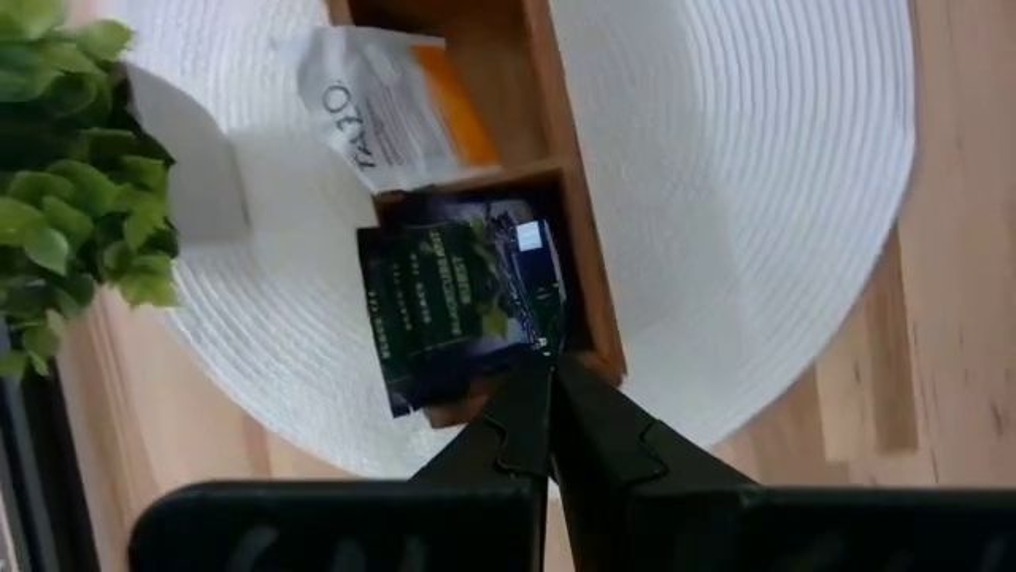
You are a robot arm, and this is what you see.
Prompt: Compute the position of the dark sachet relative to the camera in millimeters. Axis convention: x right, y down, z forward.
Response: (-18, -8, 183)

